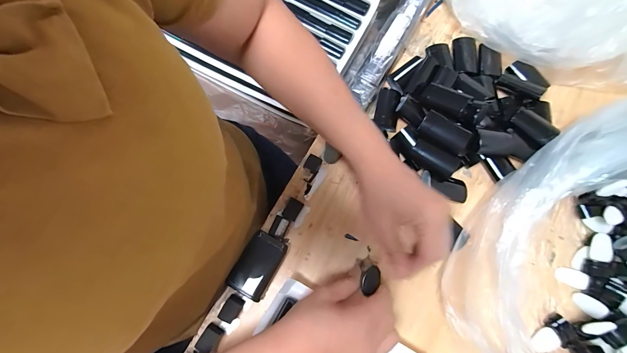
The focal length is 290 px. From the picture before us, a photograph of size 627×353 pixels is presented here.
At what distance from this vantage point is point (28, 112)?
0.137 m

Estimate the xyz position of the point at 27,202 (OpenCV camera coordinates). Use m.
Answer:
(-0.136, 0.012, 0.140)

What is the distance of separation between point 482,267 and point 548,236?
0.366 feet

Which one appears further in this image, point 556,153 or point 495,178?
point 495,178

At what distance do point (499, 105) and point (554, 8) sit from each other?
0.402 ft

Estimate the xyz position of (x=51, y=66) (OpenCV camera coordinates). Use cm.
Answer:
(-12.2, -5.1, 13.7)

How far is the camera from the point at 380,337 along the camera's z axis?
27.1 cm

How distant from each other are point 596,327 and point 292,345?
1.118 feet

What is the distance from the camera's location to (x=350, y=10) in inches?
28.27

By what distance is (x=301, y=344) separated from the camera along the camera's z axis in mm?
254

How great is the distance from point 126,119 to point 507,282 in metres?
0.405

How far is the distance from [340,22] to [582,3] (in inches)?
19.36

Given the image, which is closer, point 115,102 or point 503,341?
point 115,102

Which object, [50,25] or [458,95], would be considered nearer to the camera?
[50,25]

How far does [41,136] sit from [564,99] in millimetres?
603

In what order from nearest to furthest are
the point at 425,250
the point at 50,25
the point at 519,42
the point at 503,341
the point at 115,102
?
the point at 50,25
the point at 115,102
the point at 425,250
the point at 503,341
the point at 519,42

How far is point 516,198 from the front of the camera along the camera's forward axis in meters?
0.342

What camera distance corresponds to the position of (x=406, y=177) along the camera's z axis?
0.902ft

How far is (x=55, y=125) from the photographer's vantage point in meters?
0.145

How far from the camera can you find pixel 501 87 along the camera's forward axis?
421 millimetres

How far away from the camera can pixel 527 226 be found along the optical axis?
1.104 feet

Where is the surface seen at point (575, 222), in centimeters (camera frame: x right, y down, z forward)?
(34.2, 6.0, 37.9)

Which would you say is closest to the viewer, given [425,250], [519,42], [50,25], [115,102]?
[50,25]
